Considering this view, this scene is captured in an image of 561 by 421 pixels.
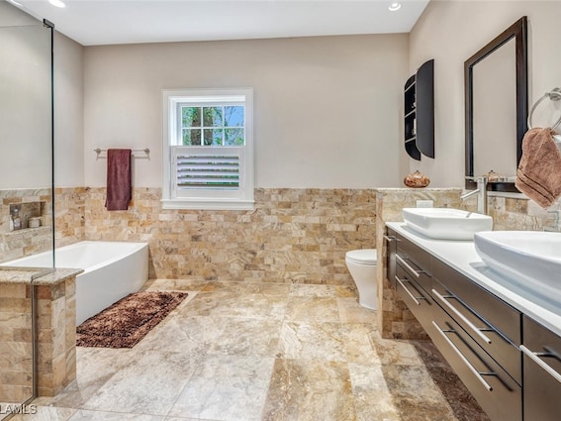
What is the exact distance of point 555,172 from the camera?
1187mm

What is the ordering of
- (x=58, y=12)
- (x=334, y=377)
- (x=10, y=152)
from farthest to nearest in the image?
(x=58, y=12) > (x=10, y=152) > (x=334, y=377)

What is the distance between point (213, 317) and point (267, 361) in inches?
32.4

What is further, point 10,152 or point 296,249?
point 296,249

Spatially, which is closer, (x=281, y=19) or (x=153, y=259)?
(x=281, y=19)

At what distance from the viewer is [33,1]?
2714mm

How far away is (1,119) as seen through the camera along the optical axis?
2185 millimetres

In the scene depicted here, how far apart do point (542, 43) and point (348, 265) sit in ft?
6.39

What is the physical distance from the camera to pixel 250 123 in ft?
11.1

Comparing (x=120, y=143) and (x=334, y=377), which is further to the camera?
(x=120, y=143)

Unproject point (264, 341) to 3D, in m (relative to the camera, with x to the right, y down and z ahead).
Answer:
(-0.11, 0.94, 2.19)

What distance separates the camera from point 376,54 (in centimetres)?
325

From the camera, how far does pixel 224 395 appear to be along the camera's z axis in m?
1.62

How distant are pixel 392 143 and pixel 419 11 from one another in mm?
1215

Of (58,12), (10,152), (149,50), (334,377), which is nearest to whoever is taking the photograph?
(334,377)

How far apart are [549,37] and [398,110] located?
191 centimetres

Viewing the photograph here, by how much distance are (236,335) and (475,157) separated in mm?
2073

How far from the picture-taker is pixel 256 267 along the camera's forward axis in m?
3.43

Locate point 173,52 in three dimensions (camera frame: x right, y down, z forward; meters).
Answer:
(-1.21, -1.80, 3.47)

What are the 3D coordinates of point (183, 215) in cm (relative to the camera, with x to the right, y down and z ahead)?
(-111, 6, 351)

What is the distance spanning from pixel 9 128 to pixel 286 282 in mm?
2736

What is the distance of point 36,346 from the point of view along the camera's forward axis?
162 centimetres

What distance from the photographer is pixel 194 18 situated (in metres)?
2.95
